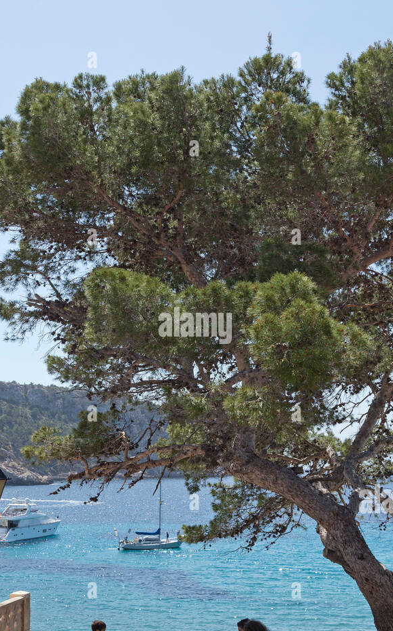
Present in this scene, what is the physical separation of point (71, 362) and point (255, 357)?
3426 mm

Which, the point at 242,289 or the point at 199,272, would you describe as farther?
the point at 199,272

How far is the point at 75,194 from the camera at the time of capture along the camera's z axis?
1273 cm

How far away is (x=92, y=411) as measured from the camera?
1265 centimetres

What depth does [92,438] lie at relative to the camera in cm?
1229

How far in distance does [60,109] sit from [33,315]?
337cm

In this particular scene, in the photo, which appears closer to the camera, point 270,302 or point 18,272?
point 270,302

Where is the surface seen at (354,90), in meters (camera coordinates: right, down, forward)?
(2.44, -3.48, 12.74)

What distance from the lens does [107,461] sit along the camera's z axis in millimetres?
12328

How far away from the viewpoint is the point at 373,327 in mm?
13302

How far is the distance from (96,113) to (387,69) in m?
4.59

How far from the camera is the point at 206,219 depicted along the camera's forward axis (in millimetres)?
13011

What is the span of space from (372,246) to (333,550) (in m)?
4.89

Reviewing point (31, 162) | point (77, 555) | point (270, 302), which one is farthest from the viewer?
point (77, 555)

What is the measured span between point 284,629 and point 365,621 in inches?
224

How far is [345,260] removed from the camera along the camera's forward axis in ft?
41.3

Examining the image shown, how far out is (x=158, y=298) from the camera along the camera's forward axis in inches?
429

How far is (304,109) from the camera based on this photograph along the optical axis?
12.2 m

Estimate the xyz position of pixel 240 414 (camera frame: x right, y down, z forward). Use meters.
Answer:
(0.55, 1.23, 10.05)

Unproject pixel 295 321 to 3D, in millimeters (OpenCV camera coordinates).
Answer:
(1192, 71, 9785)

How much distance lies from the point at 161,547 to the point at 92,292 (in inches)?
2821

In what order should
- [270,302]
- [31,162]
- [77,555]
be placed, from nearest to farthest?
[270,302], [31,162], [77,555]

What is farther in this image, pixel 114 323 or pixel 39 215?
pixel 39 215
